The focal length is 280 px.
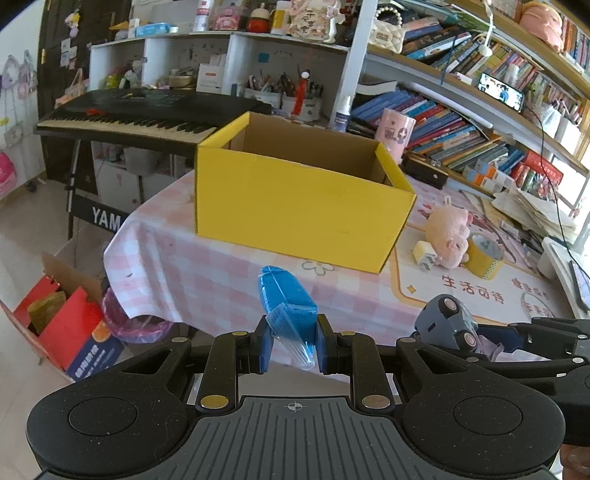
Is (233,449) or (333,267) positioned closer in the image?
(233,449)

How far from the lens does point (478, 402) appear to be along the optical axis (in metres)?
0.051

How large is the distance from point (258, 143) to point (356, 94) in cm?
52.3

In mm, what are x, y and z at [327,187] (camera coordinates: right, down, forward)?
(32, -69, 276)

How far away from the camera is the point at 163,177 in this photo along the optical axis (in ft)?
3.521

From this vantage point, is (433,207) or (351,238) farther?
(433,207)

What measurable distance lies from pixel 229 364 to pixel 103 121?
3.028ft

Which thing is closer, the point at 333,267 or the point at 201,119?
the point at 333,267

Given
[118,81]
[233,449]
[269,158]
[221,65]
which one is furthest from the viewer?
[118,81]

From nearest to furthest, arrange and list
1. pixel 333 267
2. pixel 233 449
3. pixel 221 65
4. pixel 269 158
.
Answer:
pixel 233 449 < pixel 269 158 < pixel 333 267 < pixel 221 65

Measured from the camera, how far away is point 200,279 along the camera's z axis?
1.186ft

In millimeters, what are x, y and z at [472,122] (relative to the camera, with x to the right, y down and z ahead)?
(570, -429, 684)

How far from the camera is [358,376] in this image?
7.1 centimetres

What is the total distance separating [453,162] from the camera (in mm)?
782

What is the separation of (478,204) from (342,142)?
541 mm

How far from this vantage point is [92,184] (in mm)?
1485

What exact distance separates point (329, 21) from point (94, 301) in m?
1.097

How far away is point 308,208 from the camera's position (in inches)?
11.54

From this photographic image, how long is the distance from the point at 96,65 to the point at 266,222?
1357 mm

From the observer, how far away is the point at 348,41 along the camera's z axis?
62.2cm

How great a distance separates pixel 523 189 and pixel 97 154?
75.07 inches

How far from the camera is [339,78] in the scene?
0.885 metres

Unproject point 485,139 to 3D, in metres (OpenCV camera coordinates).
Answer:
(0.628, -0.384, 0.700)
